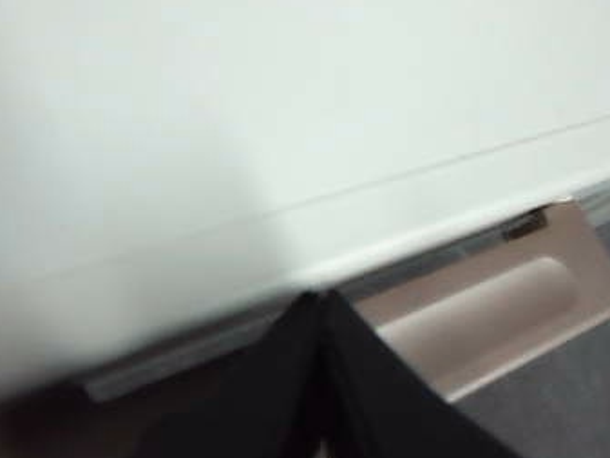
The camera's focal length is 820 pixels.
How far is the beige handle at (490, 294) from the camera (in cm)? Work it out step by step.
True size ≈ 2.4 cm
Endpoints: (471, 256), (525, 363)
Apparent size = √((525 − 471)² + (363 − 256)²) = 120 px
Depth = focal length × true size / apparent size = 820 × 2.4 / 120 = 16.4 cm
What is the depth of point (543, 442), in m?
0.394
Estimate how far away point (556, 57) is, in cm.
18.2
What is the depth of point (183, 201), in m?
0.126
